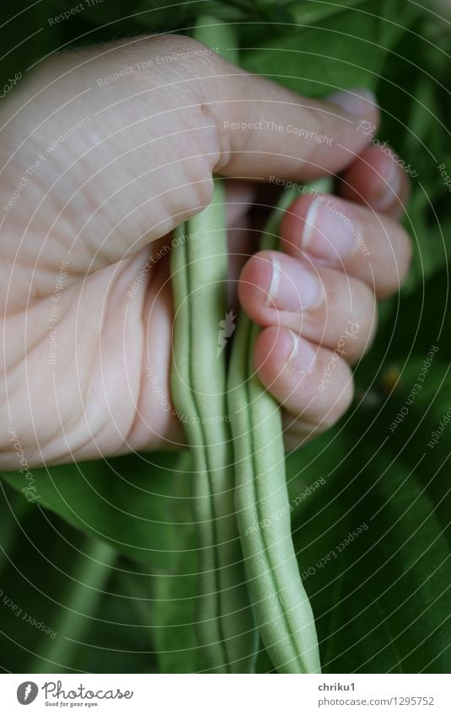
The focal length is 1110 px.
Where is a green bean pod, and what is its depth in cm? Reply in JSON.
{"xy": [212, 436], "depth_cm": 29.7}
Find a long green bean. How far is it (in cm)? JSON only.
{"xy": [269, 502], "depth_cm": 28.8}
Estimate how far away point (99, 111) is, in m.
0.276
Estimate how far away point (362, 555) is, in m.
0.326
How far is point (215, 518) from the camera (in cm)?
29.3
